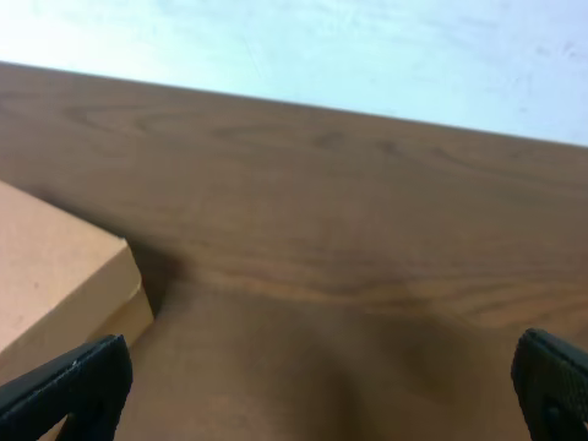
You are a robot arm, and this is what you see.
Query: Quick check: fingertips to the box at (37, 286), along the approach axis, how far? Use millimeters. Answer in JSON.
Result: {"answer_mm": 119}
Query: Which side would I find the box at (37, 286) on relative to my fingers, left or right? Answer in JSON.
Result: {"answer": "left"}
